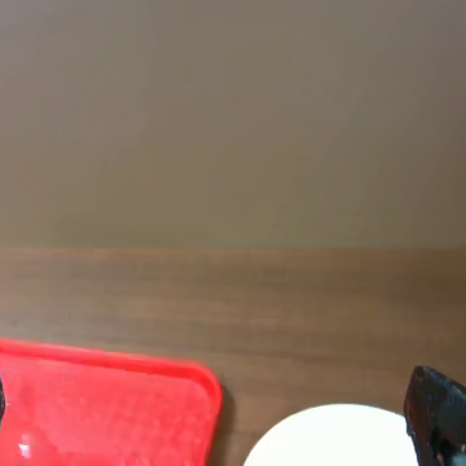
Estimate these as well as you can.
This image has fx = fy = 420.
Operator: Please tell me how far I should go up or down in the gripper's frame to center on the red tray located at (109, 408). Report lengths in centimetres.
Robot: 27.8 centimetres down
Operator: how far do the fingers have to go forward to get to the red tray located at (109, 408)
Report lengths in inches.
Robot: 9.8 inches
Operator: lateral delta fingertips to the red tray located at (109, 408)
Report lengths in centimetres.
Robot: 10.1 centimetres left
